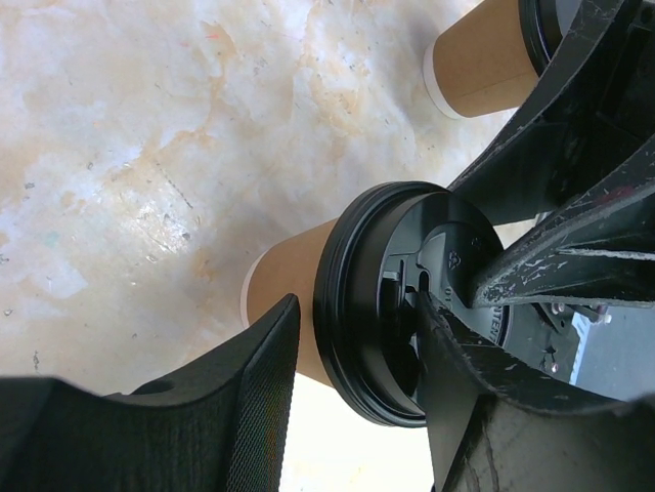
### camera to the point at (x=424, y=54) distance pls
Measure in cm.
32.7 cm

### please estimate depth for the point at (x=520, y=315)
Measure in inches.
14.2 in

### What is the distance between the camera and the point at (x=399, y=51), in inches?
12.2 in

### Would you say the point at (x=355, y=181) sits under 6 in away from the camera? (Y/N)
N

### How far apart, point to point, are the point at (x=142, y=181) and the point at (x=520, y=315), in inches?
12.0 in

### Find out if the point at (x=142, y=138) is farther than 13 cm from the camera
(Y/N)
Y

